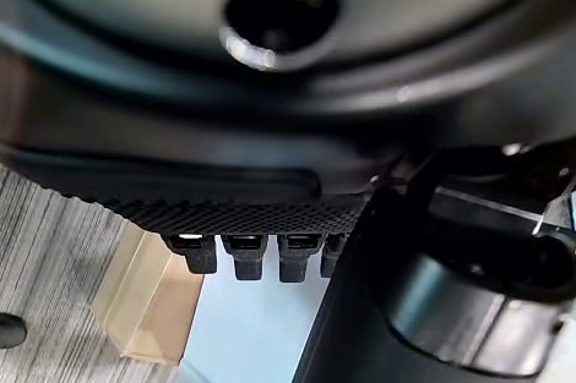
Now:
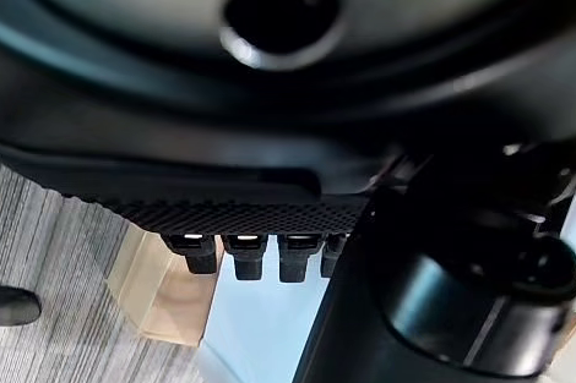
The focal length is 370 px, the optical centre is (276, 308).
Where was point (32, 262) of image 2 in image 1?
[20, 289]
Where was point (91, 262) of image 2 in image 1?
[75, 289]
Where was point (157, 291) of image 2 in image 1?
[145, 311]
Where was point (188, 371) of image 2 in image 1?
out of view
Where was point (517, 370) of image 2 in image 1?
on the gripper
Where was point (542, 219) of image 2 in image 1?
on the gripper
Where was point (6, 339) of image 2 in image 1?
out of view
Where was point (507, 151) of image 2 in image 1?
on the gripper
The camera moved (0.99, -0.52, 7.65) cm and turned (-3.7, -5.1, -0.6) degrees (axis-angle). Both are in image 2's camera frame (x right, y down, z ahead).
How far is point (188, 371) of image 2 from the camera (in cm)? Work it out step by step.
In image 1: out of view, so can't triangulate
Depth ~ 86.4 cm
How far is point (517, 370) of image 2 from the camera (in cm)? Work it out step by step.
In image 1: it moves with the camera, so can't triangulate
Depth ~ 5.4 cm
